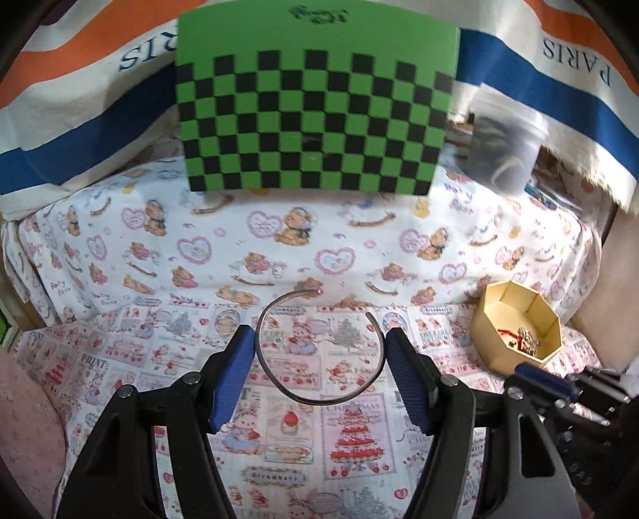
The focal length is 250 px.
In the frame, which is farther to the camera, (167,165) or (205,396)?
(167,165)

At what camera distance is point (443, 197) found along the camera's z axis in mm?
184

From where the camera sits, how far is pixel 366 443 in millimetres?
149

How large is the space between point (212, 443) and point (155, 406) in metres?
0.12

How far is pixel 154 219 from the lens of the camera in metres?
0.18

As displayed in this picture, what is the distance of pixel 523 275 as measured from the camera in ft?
0.82

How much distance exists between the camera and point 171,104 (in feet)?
0.60

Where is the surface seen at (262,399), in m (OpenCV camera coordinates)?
(-0.044, 0.106, 0.172)

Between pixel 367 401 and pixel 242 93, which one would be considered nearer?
pixel 242 93

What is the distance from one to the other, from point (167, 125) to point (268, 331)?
10.20 inches

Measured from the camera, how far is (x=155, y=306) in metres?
0.24

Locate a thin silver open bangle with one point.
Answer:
(315, 397)

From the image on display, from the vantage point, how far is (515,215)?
0.19 meters

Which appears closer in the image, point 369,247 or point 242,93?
point 242,93

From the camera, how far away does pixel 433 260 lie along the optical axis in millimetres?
226

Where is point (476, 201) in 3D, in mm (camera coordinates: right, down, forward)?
(144, -59, 184)

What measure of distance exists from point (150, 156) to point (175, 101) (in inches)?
3.53

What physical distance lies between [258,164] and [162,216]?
0.357ft
